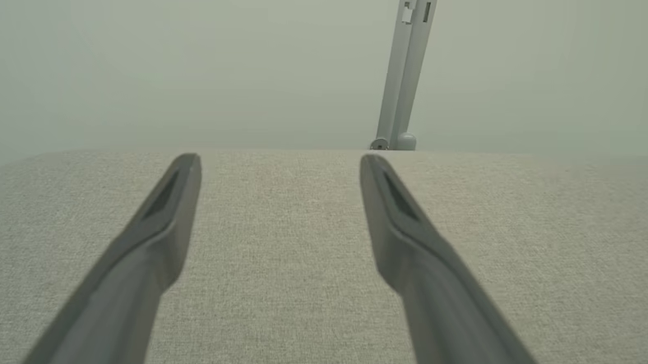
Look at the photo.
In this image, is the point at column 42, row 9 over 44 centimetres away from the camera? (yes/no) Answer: Yes.
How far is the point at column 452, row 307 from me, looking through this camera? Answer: About 7.3 centimetres.
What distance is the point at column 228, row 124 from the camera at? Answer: Estimated at 76.0 centimetres.
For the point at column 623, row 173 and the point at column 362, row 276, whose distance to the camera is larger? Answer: The point at column 623, row 173, it's more distant.
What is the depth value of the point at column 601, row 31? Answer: Roughly 77.5 centimetres from the viewpoint.
